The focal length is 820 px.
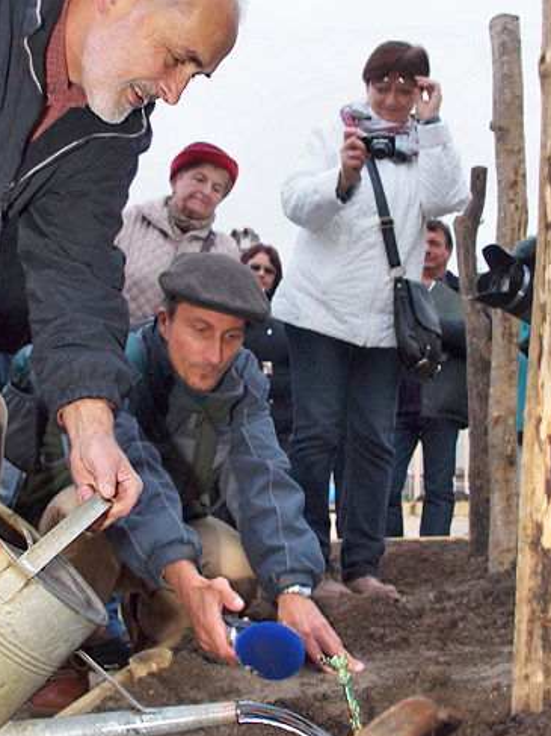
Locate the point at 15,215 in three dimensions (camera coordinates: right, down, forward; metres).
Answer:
(-0.64, -0.38, 2.03)

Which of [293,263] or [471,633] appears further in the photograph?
[293,263]

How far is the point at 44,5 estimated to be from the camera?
1.70 metres

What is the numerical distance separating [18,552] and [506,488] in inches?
100

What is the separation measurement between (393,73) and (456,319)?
200 cm

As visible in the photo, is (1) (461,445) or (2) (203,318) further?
(1) (461,445)

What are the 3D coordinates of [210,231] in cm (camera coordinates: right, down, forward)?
(-28, -59, 362)

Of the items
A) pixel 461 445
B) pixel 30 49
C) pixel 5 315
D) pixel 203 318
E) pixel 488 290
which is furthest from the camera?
pixel 461 445

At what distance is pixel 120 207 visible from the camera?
2.09m

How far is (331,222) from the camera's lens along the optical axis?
11.1ft

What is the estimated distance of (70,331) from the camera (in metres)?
1.94

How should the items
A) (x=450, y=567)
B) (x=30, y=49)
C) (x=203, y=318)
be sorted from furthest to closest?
(x=450, y=567) > (x=203, y=318) > (x=30, y=49)

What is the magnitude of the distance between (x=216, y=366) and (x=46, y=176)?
0.82 m

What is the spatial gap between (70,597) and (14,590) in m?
0.12

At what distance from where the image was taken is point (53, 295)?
6.51 feet

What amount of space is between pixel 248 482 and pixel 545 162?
136cm

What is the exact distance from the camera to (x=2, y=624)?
4.26ft

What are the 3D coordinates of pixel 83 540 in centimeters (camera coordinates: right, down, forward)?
(-56, 51, 237)

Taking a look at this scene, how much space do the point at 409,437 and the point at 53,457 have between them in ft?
8.80

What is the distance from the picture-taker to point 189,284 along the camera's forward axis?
2.48 metres

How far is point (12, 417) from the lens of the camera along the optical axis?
2560 mm

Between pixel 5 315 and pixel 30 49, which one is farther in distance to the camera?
pixel 5 315

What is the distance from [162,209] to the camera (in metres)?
3.59
